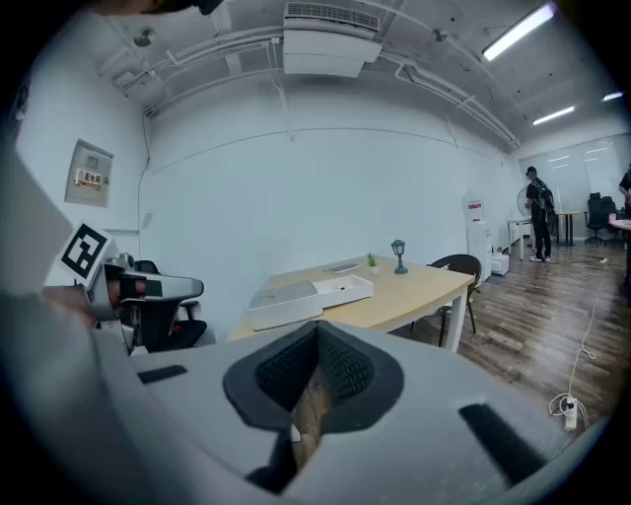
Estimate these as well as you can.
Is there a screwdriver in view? no
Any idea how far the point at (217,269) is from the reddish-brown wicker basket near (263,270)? I'd need a view that shows the reddish-brown wicker basket, and this one doesn't.
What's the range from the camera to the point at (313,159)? 137 cm
